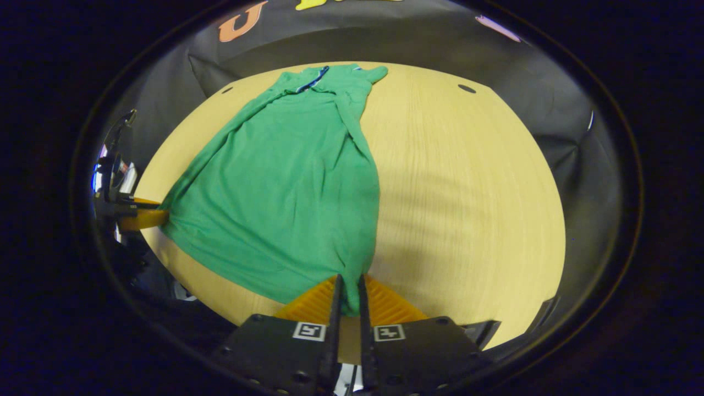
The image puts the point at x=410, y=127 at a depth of 21.0 centimeters.
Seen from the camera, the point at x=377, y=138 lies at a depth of 20.1 centimeters.
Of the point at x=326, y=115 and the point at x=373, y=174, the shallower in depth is the point at x=373, y=174.
